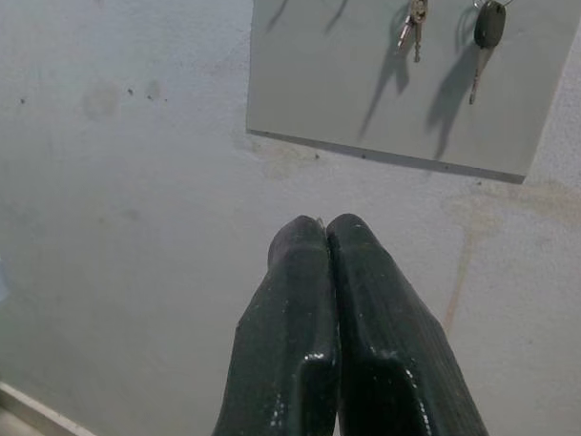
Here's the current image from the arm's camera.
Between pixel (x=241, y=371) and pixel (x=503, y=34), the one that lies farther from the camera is pixel (x=503, y=34).
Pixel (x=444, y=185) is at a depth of 402 mm.
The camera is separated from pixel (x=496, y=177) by 379 mm.
